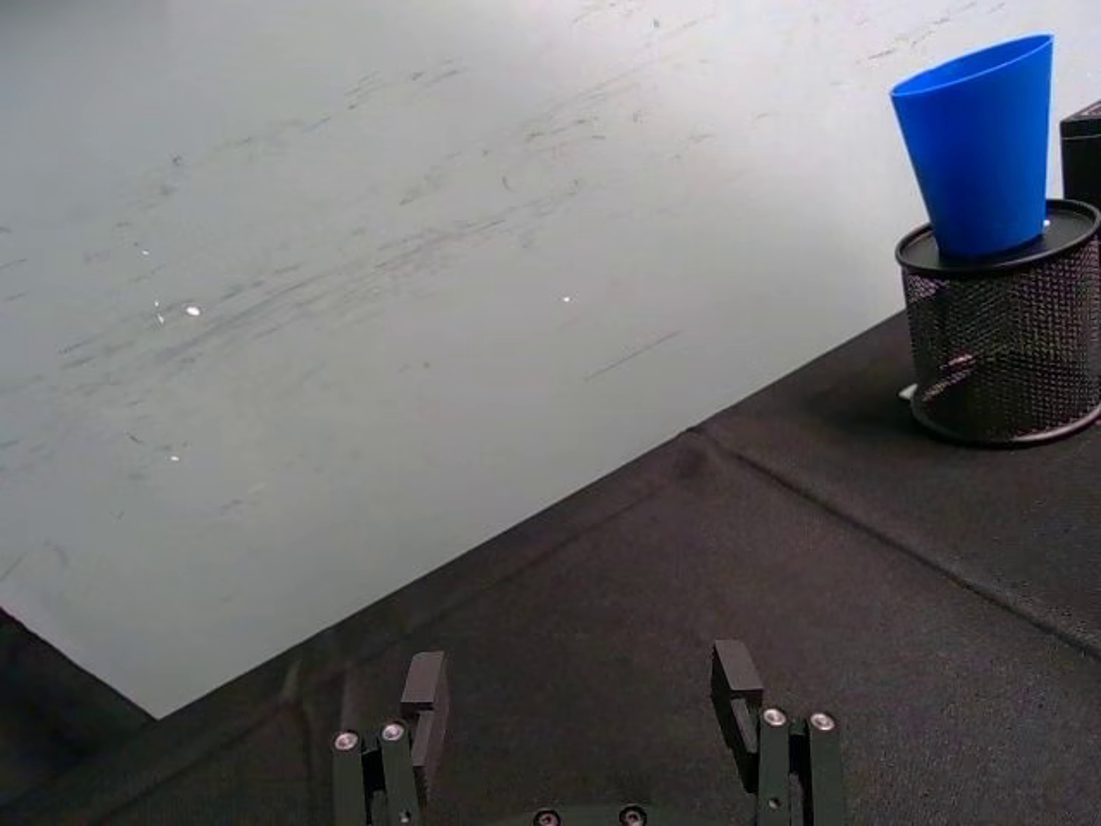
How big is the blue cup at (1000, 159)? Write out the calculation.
Actual span ≈ 9.2 cm
Edge pixels: (967, 56), (1026, 241)
Span in pixels = sqrt((1026 - 967)^2 + (241 - 56)^2) = 194 px
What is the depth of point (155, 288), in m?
0.582
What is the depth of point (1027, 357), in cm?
31.4
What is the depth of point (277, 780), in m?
0.322
